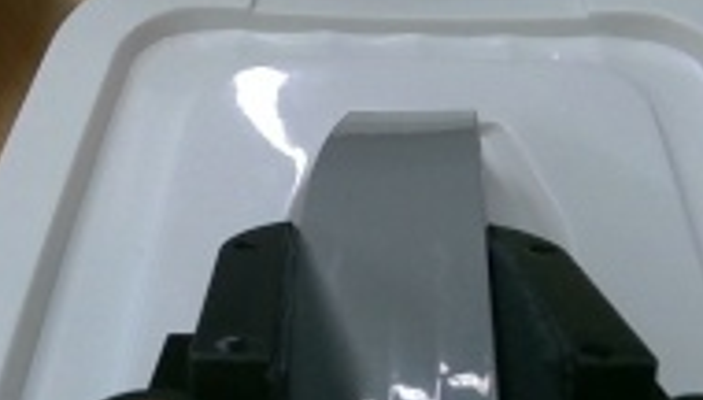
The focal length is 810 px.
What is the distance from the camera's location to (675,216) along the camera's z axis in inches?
5.89

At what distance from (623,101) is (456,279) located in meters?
0.100

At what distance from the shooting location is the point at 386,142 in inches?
4.42

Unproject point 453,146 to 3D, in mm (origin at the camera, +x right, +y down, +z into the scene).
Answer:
(13, -7, 108)

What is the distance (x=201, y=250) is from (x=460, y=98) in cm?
6.7

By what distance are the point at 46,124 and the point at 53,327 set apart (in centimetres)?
5.5

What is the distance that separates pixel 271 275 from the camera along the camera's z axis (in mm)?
84

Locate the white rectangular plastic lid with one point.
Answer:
[79, 246]

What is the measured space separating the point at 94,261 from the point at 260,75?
6.0 cm

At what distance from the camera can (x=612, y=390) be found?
0.232 ft

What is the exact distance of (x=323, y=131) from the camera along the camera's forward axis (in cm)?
16.6

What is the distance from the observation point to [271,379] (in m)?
0.071

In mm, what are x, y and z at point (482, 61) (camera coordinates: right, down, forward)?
(29, -30, 181)

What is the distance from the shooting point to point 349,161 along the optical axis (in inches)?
4.21

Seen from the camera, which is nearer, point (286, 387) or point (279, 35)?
point (286, 387)

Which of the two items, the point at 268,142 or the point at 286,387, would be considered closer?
the point at 286,387

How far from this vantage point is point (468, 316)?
0.085 m
